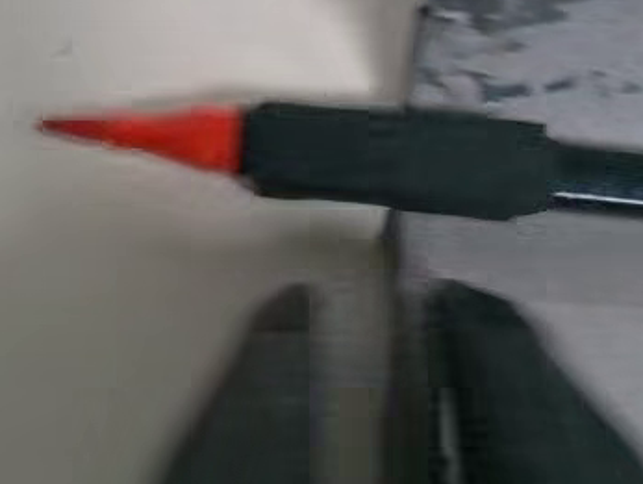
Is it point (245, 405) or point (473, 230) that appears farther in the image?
point (473, 230)

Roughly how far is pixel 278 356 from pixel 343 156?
0.037 meters

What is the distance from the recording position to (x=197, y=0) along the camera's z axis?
0.121 metres

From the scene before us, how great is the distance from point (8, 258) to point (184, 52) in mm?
42

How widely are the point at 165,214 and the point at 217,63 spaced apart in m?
0.026

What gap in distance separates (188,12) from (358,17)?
2.8 centimetres

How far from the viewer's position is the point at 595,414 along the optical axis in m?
0.071

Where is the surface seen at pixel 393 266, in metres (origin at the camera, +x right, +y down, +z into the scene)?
(0.010, 0.004, 0.108)

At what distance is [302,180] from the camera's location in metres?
0.102

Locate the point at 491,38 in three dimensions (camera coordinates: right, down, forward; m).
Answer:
(0.027, -0.032, 0.117)

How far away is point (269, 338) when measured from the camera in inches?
3.06

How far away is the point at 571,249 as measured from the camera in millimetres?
112

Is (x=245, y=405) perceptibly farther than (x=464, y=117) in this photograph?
No

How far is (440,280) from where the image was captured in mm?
108

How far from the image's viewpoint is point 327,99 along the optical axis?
118 millimetres

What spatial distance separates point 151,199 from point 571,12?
0.240 ft

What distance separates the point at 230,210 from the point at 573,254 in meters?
0.052

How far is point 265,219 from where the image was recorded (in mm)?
112

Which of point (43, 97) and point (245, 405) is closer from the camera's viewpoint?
point (245, 405)

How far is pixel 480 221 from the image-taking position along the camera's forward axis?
0.364 feet

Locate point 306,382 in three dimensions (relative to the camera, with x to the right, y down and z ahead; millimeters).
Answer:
(-1, 14, 71)
